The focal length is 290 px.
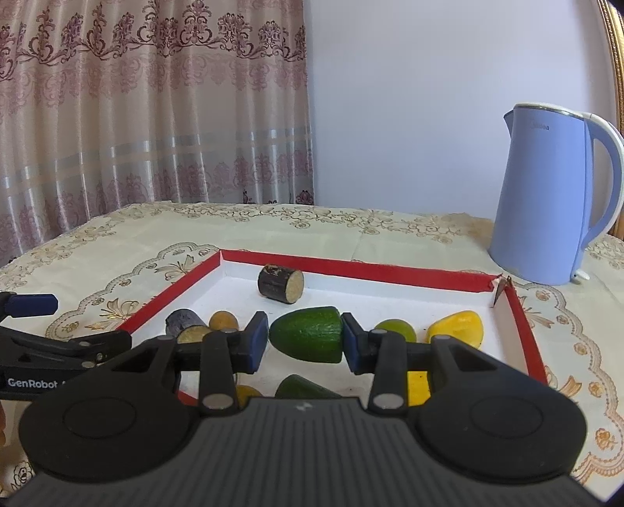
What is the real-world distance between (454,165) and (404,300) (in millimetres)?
868

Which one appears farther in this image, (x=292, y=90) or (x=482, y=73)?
(x=292, y=90)

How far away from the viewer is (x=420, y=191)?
105.3cm

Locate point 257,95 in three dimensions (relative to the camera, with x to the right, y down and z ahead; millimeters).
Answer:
(-192, -637, 1087)

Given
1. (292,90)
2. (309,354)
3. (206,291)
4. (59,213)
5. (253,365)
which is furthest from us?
(292,90)

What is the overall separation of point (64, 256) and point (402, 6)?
4.304 ft

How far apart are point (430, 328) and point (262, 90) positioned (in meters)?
1.170

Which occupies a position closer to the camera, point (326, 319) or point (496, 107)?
point (326, 319)

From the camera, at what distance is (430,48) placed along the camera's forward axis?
2.618ft

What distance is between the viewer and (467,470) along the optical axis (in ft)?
0.108

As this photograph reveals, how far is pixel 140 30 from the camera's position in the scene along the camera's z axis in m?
0.633

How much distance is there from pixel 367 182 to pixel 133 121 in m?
0.935

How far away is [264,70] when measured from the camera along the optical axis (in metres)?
1.046

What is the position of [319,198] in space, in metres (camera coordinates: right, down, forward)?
(0.072, -0.238, 1.373)

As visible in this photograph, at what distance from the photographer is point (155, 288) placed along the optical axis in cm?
32.1

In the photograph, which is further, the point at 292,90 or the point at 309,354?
the point at 292,90

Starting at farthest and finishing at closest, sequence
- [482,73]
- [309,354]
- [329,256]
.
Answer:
[482,73] > [329,256] > [309,354]

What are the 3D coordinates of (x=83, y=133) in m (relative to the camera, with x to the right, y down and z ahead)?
(-0.670, -0.349, 0.644)

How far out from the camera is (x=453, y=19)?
2.259 feet

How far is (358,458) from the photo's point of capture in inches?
1.60

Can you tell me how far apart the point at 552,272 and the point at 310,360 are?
0.352 m

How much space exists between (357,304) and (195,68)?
97.4cm

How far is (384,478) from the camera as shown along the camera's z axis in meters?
0.035
